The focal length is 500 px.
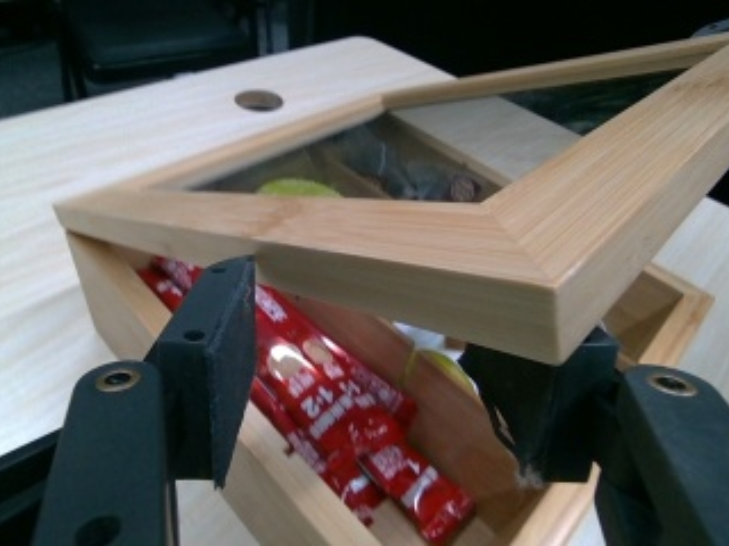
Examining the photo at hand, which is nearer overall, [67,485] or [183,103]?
[67,485]

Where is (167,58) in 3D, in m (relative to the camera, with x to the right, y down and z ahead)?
(-0.436, -0.476, 1.056)

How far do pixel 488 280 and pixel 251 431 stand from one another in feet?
0.398

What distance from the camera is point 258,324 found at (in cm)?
21.6

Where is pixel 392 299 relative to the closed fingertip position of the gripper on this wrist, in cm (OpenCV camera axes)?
(0.5, -0.3, -2.9)

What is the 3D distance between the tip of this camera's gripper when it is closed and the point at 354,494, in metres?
0.114

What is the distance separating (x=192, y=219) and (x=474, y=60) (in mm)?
1206

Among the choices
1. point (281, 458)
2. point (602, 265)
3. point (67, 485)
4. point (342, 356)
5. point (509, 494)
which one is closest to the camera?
point (67, 485)

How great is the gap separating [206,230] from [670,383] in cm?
10.8

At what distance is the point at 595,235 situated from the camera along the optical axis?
7.6 centimetres

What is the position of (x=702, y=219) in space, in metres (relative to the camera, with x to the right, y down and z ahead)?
(0.298, -0.047, 0.461)

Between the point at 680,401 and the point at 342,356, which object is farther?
the point at 342,356

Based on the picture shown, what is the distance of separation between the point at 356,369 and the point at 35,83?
1.977 meters

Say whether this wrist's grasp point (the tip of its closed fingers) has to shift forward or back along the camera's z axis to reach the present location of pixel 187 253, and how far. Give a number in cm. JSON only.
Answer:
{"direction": "forward", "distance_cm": 4.0}

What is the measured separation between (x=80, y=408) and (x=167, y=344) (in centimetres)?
1.4

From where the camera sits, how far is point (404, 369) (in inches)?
8.44

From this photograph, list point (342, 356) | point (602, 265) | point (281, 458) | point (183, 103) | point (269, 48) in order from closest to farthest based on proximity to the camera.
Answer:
point (602, 265) < point (281, 458) < point (342, 356) < point (183, 103) < point (269, 48)

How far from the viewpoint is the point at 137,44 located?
1028 millimetres

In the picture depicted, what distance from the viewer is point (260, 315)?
8.64 inches

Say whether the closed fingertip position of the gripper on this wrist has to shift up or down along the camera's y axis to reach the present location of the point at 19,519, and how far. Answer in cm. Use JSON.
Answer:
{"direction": "down", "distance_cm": 2.2}

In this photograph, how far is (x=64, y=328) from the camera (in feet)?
0.867

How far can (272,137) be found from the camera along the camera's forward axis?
0.288 metres

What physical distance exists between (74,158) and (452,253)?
39.5 cm

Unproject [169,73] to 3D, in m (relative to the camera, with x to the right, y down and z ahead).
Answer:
(-0.440, -0.450, 1.080)

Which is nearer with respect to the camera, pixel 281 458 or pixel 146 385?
pixel 146 385

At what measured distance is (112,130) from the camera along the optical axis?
0.413 m

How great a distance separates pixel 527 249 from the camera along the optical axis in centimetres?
7.5
